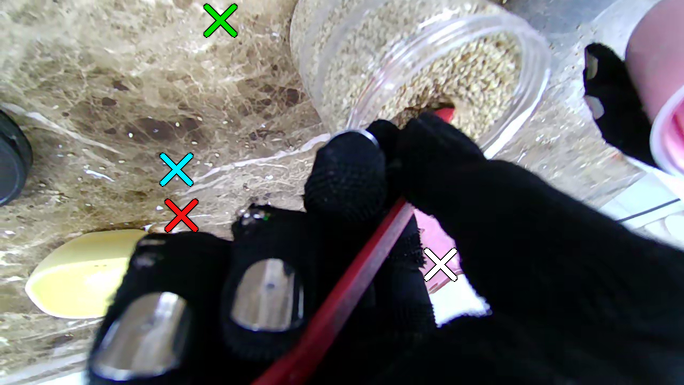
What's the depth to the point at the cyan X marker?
7.8 in.
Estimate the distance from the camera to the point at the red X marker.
9.2 in.
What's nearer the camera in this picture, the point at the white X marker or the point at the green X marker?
The point at the green X marker.
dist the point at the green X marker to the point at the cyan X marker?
4.1 in.
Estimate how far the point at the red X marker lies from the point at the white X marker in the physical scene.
9.0 in.
